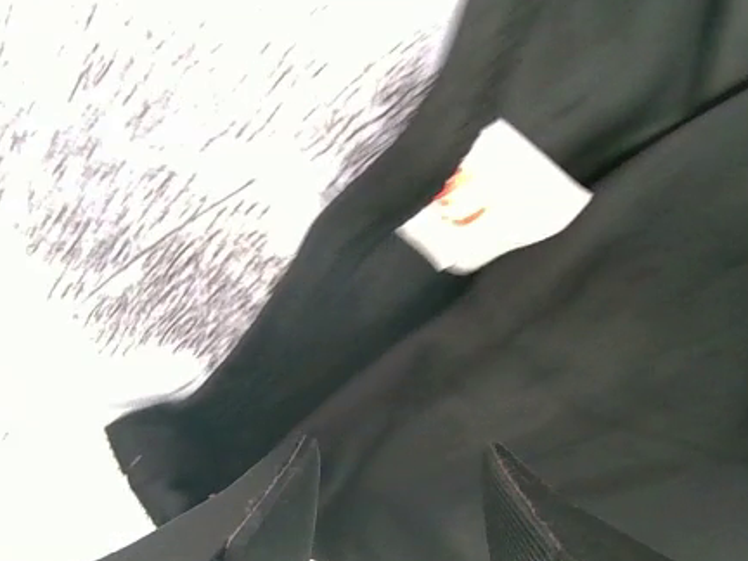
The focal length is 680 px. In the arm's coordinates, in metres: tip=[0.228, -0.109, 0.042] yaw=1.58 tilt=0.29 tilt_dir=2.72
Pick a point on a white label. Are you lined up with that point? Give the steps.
White label: at (508, 199)
Spot straight below the gripper: (382, 387)
Error right in the image ≈ 0.025 m
Error up in the image ≈ 0.050 m
Image right, in the arm's axes = (cos(yaw), sin(yaw)) = (cos(1.58), sin(1.58)) = (-0.009, 1.000)
Image up, in the arm's axes = (-sin(yaw), cos(yaw)) = (-1.000, -0.009)
Move = error right * image right + error up * image up = 0.025 * (-0.009, 1.000) + 0.050 * (-1.000, -0.009) = (-0.050, 0.025) m
New position = tip + move = (0.228, -0.109) + (-0.050, 0.025) = (0.178, -0.084) m
Length of the move = sqrt((-0.050)^2 + 0.025^2) = 0.056 m
Lined up (within 0.02 m)? 0.056 >= 0.02, so no
